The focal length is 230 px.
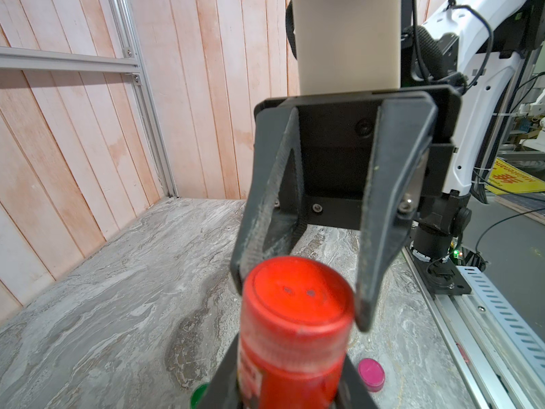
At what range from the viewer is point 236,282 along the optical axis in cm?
7.6

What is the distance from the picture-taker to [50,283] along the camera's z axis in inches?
18.93

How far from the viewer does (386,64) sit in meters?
0.10

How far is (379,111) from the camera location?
87mm

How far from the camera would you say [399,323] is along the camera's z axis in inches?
13.39

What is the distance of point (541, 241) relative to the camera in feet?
1.54

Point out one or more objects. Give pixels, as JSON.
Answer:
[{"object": "red paint jar", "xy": [292, 361]}]

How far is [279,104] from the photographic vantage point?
115 mm

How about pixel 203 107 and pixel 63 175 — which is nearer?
pixel 63 175

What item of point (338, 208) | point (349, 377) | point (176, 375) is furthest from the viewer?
point (176, 375)

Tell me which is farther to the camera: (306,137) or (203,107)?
(203,107)

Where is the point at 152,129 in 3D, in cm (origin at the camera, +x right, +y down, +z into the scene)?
(-36.2, -21.2, 72.0)

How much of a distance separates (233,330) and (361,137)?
0.34 m

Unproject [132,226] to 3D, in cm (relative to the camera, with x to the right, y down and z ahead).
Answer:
(-37.4, 5.7, 63.8)

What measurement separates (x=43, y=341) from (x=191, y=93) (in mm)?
599

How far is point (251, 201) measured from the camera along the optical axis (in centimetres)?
8.4

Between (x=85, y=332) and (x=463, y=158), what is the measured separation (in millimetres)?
648

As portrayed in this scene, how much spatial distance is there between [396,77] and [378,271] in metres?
0.09
